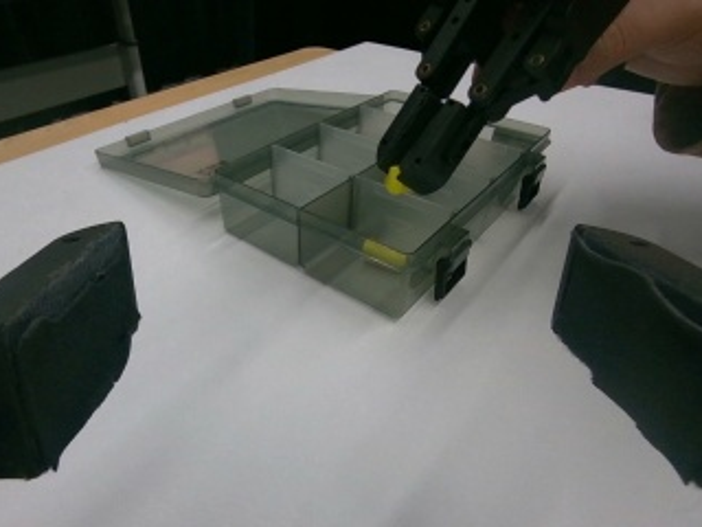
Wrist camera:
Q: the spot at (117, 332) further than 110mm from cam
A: no
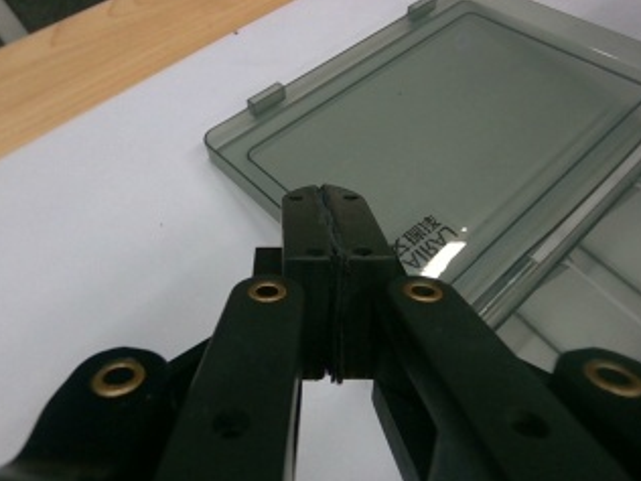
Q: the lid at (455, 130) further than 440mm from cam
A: no
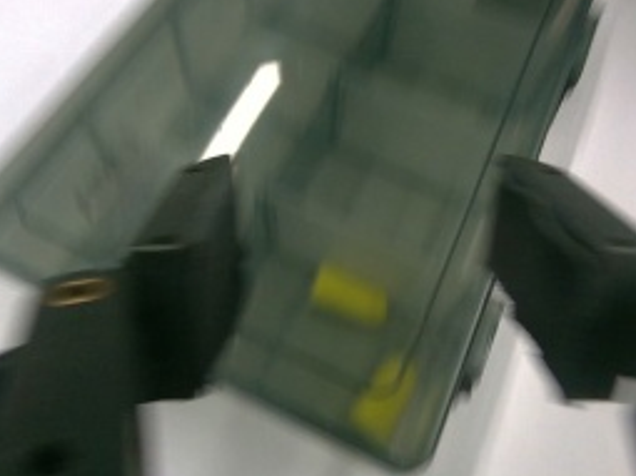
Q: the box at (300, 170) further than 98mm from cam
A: yes
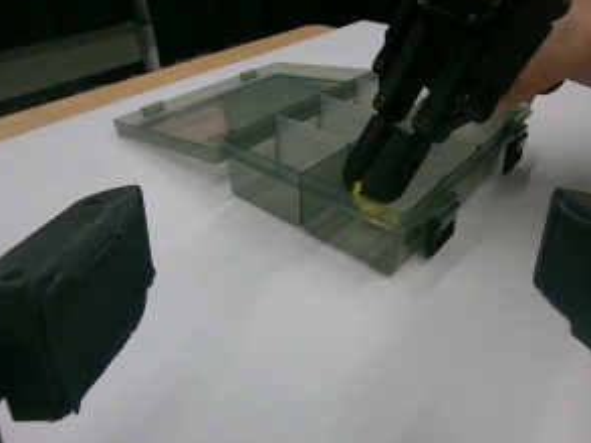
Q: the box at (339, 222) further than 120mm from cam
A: yes
